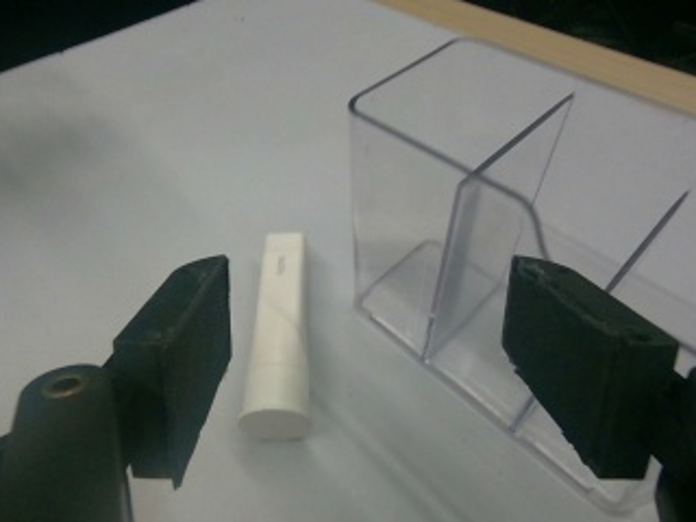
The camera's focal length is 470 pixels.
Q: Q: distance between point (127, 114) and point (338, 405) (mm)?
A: 260 millimeters.
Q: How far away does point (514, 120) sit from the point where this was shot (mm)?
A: 306 millimeters.
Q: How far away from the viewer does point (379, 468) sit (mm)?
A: 168 millimeters.
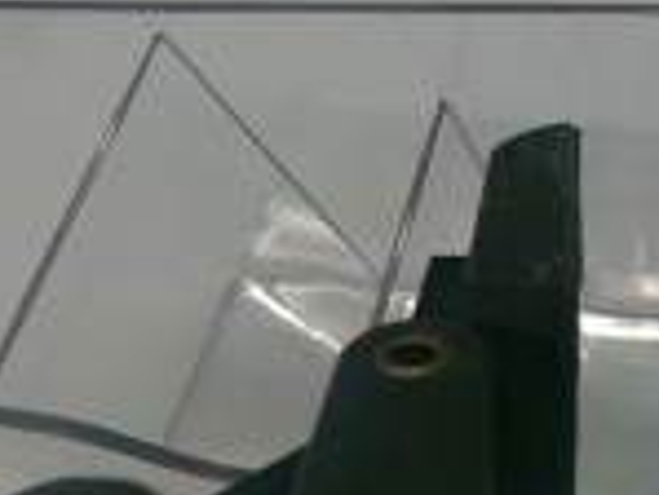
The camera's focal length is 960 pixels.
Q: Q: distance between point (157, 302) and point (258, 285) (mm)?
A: 27 millimeters.
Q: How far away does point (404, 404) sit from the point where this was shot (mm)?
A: 68 millimeters.
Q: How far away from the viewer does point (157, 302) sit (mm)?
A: 257 millimeters.
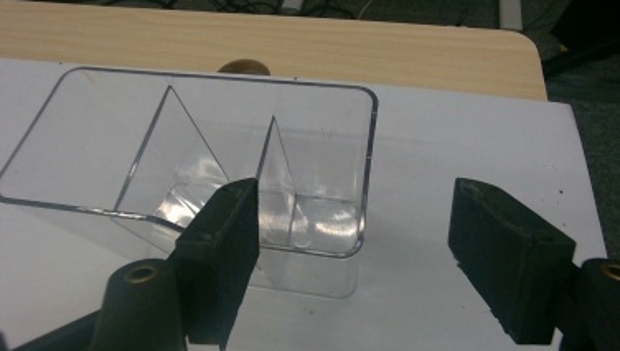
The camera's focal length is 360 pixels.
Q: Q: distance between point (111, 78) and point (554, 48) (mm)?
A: 1219 millimeters.
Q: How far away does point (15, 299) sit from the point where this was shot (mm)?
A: 213 millimeters.
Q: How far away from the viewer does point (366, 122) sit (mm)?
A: 159 millimeters.
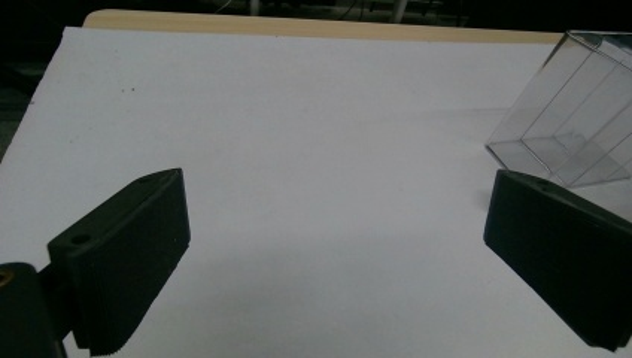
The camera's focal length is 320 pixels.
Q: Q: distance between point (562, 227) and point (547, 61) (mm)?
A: 210 millimeters.
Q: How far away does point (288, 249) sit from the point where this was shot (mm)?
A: 188 millimeters.
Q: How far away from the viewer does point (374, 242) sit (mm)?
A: 202 millimeters.
